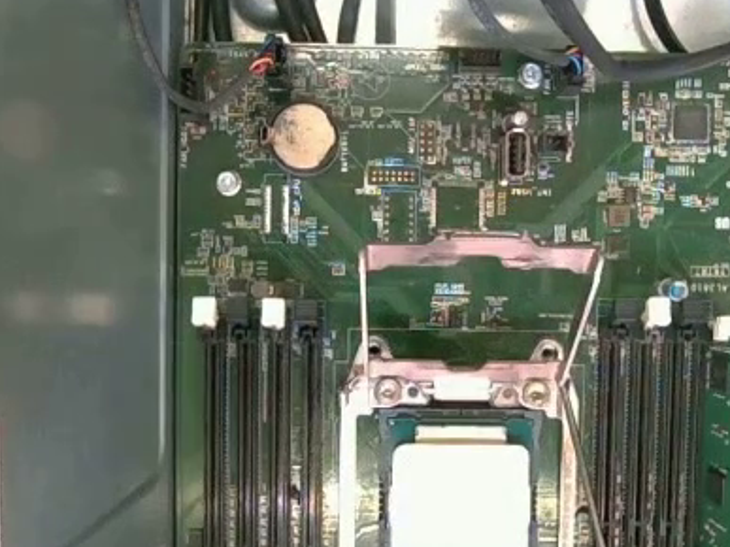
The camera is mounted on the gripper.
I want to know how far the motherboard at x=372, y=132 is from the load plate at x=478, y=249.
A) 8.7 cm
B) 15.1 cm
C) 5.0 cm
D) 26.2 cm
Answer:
C
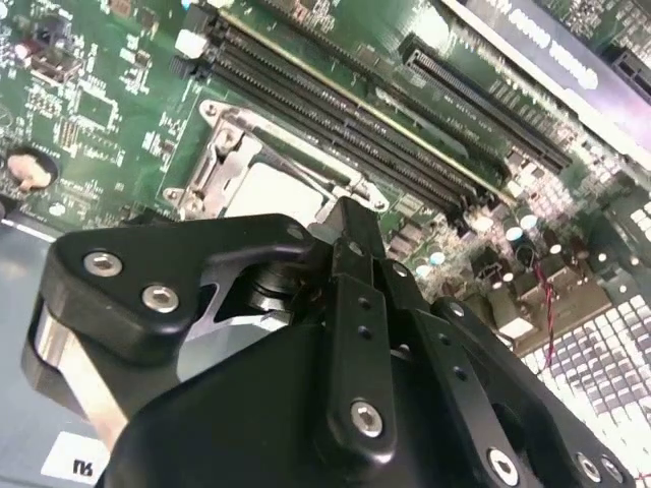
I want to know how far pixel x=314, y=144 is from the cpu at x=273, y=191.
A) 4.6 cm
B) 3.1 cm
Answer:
B
